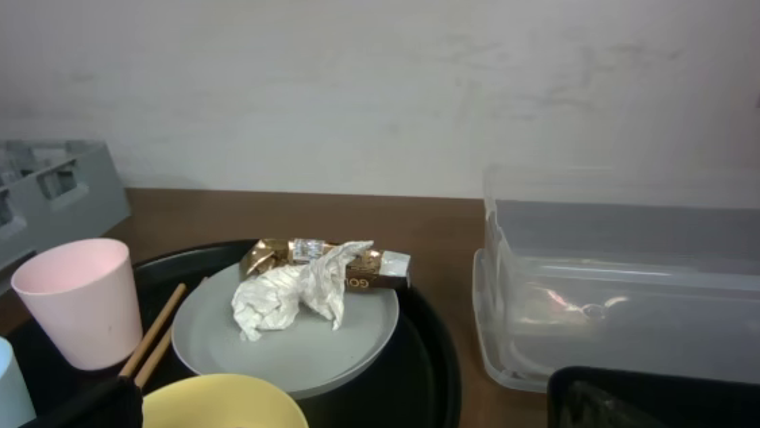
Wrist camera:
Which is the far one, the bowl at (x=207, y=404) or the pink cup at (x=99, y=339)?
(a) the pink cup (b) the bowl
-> a
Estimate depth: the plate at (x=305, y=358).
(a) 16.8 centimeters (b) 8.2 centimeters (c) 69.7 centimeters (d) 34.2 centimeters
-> d
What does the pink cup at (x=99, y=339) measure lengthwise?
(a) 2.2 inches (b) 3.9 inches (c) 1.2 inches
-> b
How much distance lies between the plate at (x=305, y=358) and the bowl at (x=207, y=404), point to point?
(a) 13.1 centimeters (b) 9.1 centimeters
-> b
